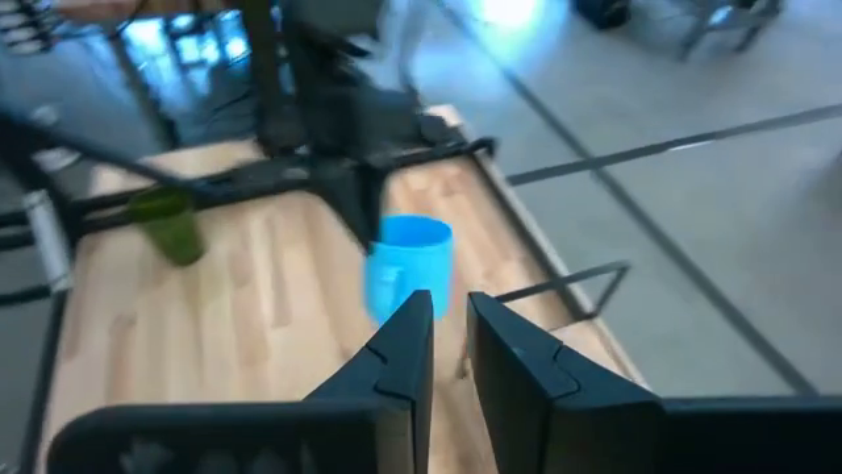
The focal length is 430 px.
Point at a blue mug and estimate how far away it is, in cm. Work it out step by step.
Location: (411, 258)
Edge pixels: (365, 269), (451, 269)
Size in the image = 451 - 365 = 86 px
Physical size: about 8.0 cm
Distance = focal length * physical size / size in the image = 430 * 8.0 / 86 = 40.0 cm
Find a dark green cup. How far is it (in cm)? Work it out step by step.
Location: (162, 212)
Edge pixels: (147, 191), (200, 254)
Size in the image = sqrt((200 - 147)^2 + (254 - 191)^2) = 82 px
Physical size: about 13.1 cm
Distance = focal length * physical size / size in the image = 430 * 13.1 / 82 = 68.7 cm
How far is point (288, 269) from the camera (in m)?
0.718
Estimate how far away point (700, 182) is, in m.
2.199
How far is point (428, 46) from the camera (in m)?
3.205
